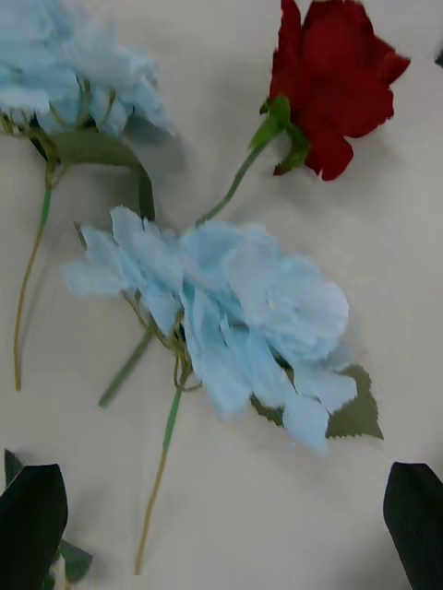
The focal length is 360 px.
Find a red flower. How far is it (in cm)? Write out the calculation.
Pixel: (337, 84)
Edge pixels: (271, 81), (392, 98)
Apparent span = sqrt((392 - 271)^2 + (98 - 81)^2) = 122 px
Physical span: about 6.7 cm
Depth = focal length * physical span / apparent span = 360 * 6.7 / 122 = 19.8 cm
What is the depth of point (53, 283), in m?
0.305
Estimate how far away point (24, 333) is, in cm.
31.2
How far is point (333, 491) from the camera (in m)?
0.254
